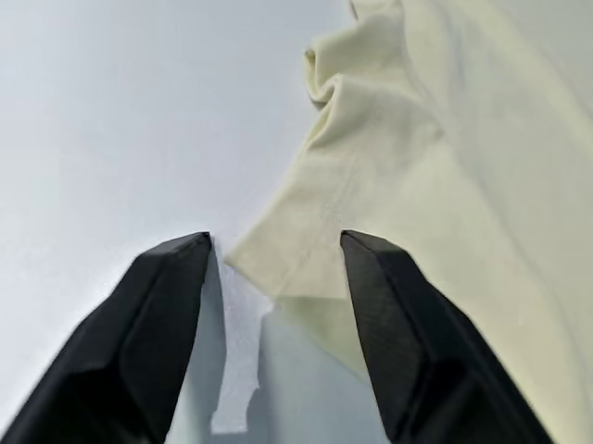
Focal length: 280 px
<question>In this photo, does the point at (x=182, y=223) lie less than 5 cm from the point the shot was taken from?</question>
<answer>no</answer>
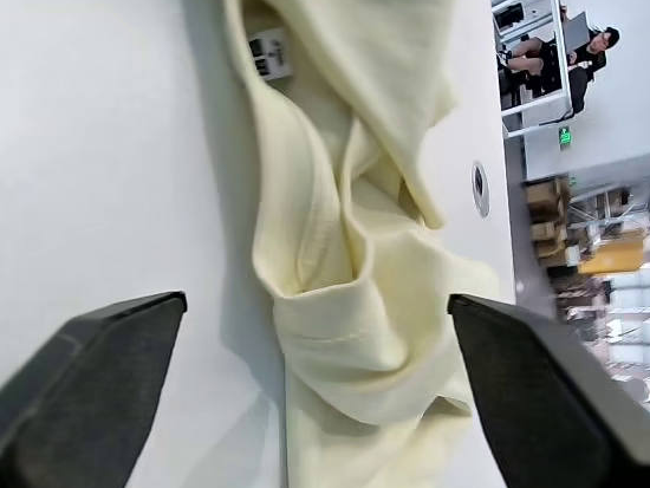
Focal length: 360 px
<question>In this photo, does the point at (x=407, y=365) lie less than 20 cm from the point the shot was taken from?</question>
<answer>yes</answer>
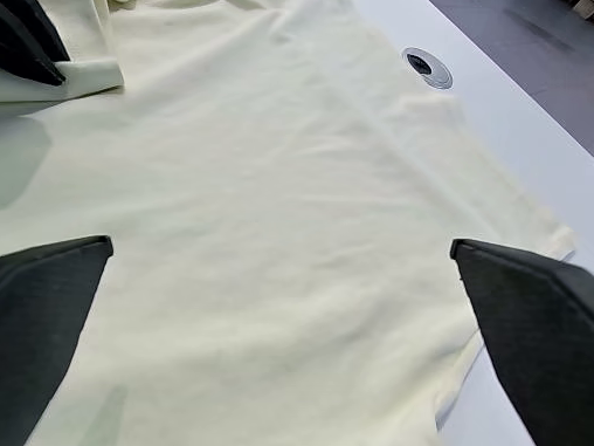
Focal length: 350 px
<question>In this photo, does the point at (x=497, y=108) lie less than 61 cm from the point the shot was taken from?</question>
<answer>yes</answer>
